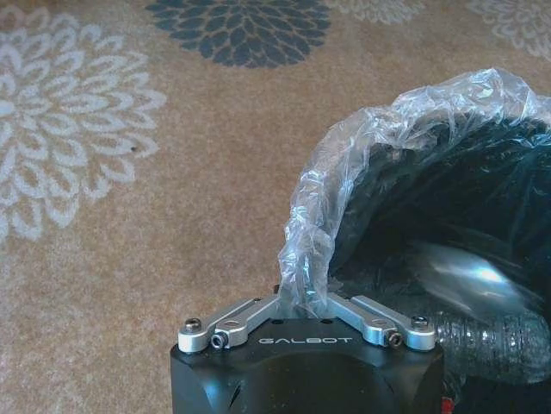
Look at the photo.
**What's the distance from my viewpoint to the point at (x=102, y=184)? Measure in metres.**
The point at (x=102, y=184) lies at roughly 0.474 metres from the camera.

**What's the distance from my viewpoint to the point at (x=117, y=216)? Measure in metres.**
The point at (x=117, y=216) lies at roughly 0.458 metres from the camera.

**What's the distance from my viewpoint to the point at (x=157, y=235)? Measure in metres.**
The point at (x=157, y=235) lies at roughly 0.457 metres from the camera.

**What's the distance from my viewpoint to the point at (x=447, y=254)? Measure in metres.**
The point at (x=447, y=254) lies at roughly 0.235 metres from the camera.

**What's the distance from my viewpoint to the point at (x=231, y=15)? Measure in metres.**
The point at (x=231, y=15) lies at roughly 0.678 metres from the camera.

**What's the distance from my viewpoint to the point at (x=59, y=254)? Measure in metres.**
The point at (x=59, y=254) lies at roughly 0.423 metres from the camera.

